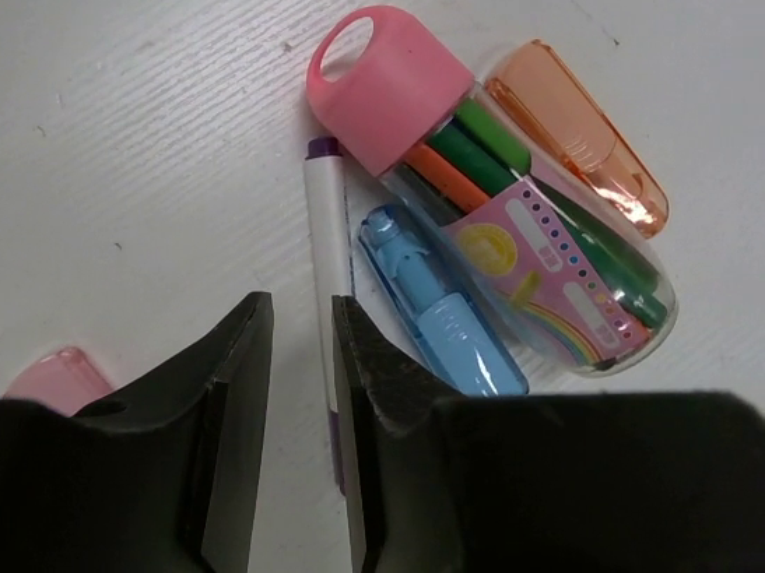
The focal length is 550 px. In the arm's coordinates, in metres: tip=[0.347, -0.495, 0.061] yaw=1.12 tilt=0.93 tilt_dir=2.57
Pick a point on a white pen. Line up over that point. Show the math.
White pen: at (325, 180)
Going straight down, the gripper lands at: (287, 296)
Gap right in the picture ≈ 0.012 m
Gap up in the picture ≈ 0.039 m
Picture right, in the arm's axes = (cos(yaw), sin(yaw)) = (cos(1.12), sin(1.12)) = (0.436, 0.900)
Picture up, in the arm's axes = (-sin(yaw), cos(yaw)) = (-0.900, 0.436)
Move = gap right · picture right + gap up · picture up = 0.012 · (0.436, 0.900) + 0.039 · (-0.900, 0.436) = (-0.030, 0.028) m
Goal = tip + move = (0.347, -0.495) + (-0.030, 0.028) = (0.317, -0.467) m
Distance to move = √((-0.030)² + 0.028²) = 0.041 m
Lined up before the move (within 0.02 m)? 0.041 ≥ 0.02, so no
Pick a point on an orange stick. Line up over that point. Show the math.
Orange stick: at (434, 168)
Going straight down, the gripper lands at: (287, 296)
Gap right in the picture ≈ 0.039 m
Gap up in the picture ≈ 0.039 m
Picture right, in the arm's axes = (cos(yaw), sin(yaw)) = (cos(1.12), sin(1.12)) = (0.436, 0.900)
Picture up, in the arm's axes = (-sin(yaw), cos(yaw)) = (-0.900, 0.436)
Move = gap right · picture right + gap up · picture up = 0.039 · (0.436, 0.900) + 0.039 · (-0.900, 0.436) = (-0.018, 0.052) m
Goal = tip + move = (0.347, -0.495) + (-0.018, 0.052) = (0.329, -0.443) m
Distance to move = √((-0.018)² + 0.052²) = 0.055 m
Lined up before the move (within 0.02 m)? 0.055 ≥ 0.02, so no
